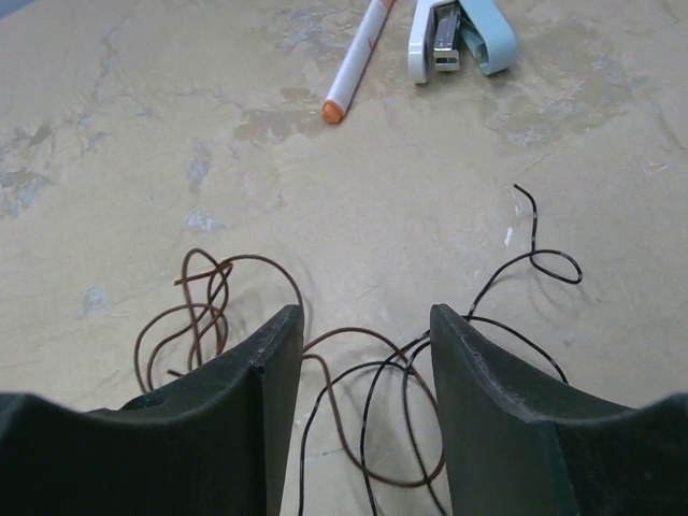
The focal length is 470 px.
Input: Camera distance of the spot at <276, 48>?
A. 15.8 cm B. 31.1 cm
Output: B
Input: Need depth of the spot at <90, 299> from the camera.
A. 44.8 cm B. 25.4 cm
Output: B
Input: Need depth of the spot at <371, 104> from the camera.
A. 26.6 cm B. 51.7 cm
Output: A
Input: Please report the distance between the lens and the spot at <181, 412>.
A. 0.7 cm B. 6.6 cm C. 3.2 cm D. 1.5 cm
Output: B
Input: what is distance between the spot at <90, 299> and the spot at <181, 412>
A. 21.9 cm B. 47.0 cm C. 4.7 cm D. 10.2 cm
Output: A
